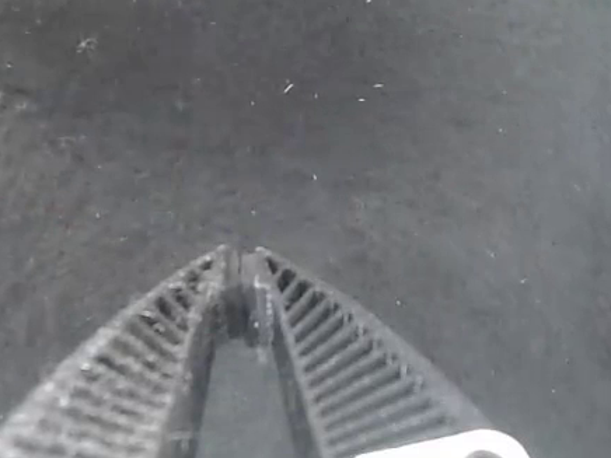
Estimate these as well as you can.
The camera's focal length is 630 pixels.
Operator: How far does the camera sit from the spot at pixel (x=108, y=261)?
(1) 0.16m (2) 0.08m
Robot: 1
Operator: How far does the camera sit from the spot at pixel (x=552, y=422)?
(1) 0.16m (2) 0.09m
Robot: 1
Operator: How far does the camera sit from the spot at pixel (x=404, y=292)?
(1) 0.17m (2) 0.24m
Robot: 1
